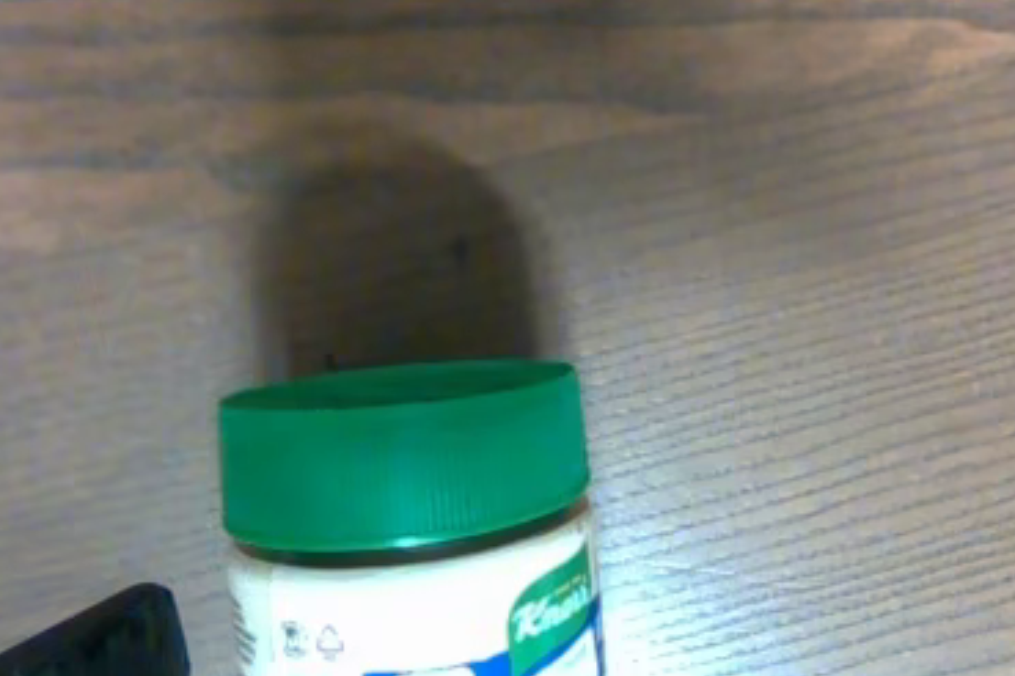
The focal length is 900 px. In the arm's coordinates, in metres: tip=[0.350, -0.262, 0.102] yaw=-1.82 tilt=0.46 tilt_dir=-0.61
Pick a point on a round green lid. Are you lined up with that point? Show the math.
Round green lid: pixel (397, 457)
Spot straight below the gripper: (549, 524)
Offset right in the image ≈ -0.024 m
Offset up in the image ≈ 0.012 m
Image right, in the arm's axes = (cos(yaw), sin(yaw)) = (cos(-1.82), sin(-1.82)) = (-0.247, -0.969)
Image up, in the arm's axes = (-sin(yaw), cos(yaw)) = (0.969, -0.247)
Move = offset right × image right + offset up × image up = -0.024 × (-0.247, -0.969) + 0.012 × (0.969, -0.247) = (0.018, 0.020) m
Target = tip + move = (0.350, -0.262) + (0.018, 0.020) = (0.368, -0.242) m
Distance to move = √(0.018² + 0.020²) = 0.027 m
Lined up (within 0.02 m)? 0.027 ≥ 0.02, so no
